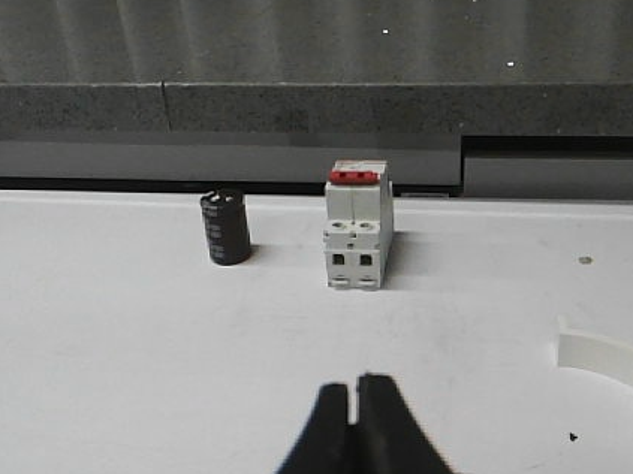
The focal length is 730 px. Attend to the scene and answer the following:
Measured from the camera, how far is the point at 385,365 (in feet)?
1.324

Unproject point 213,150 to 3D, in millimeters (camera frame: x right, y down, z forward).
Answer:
(-83, -70, 600)

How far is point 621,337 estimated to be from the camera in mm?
409

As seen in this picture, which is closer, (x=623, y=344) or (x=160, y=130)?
(x=623, y=344)

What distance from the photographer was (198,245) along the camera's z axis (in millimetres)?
541

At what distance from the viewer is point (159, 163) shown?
24.58 inches

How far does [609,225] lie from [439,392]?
0.726ft

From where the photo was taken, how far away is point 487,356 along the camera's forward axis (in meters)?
0.404

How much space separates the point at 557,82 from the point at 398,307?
0.651 feet

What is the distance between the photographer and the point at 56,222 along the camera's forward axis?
0.594 meters

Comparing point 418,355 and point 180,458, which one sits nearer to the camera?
point 180,458

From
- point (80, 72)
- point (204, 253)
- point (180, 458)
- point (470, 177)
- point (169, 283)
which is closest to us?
point (180, 458)

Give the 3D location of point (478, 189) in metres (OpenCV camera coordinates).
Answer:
(0.129, -0.038, 0.581)

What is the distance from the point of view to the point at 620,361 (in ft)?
1.223

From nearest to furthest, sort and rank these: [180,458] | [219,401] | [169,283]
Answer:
[180,458] < [219,401] < [169,283]

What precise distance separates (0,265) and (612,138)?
45.8 cm

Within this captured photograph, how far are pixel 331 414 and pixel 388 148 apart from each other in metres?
0.492

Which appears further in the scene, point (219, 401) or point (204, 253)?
point (204, 253)

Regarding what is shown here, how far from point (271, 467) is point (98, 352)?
0.146 m

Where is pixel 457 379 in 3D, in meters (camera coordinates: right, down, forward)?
(0.075, 0.076, 0.390)

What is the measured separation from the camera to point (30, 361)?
0.435 meters

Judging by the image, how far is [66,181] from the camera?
0.662 meters

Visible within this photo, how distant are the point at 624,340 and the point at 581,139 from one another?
204 millimetres
